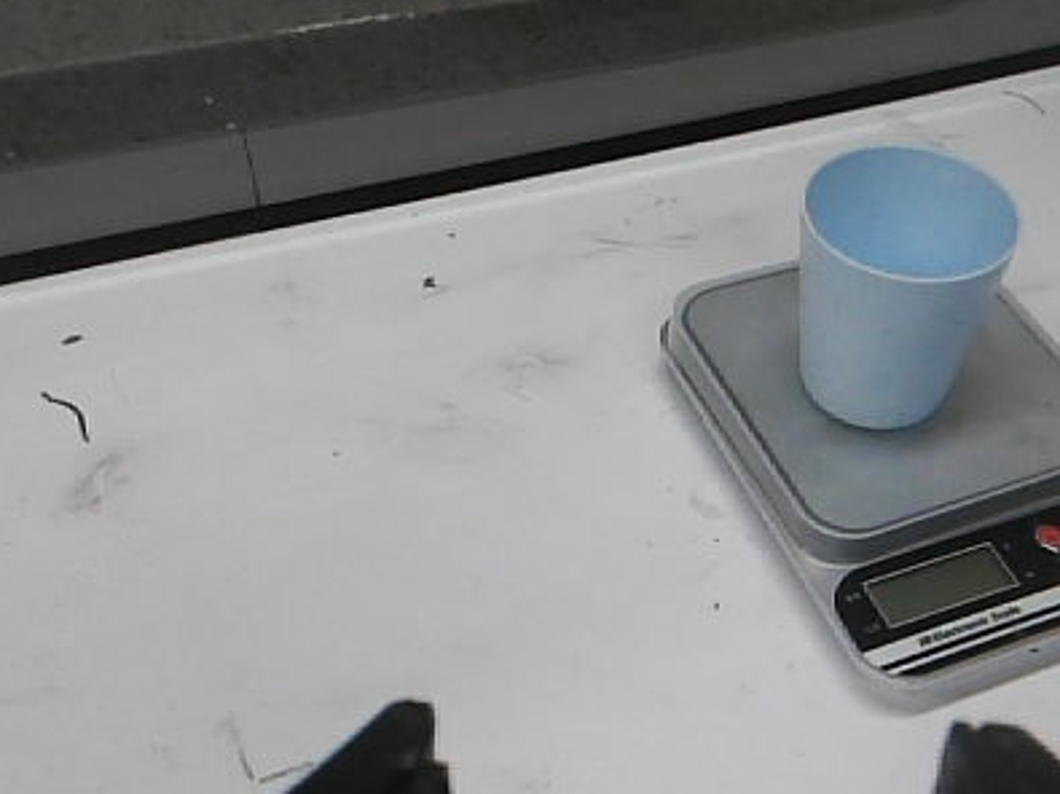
1. Let's figure out how wide the cup at (908, 226) is. Use m. A rough figure will do.
0.07
2. What's the real length of the cup at (908, 226), longest dimension, in m? A rough figure will do.
0.10
3. How far does the scale at (978, 545) sit from the cup at (908, 226), in m? A rough figure will do.
0.12
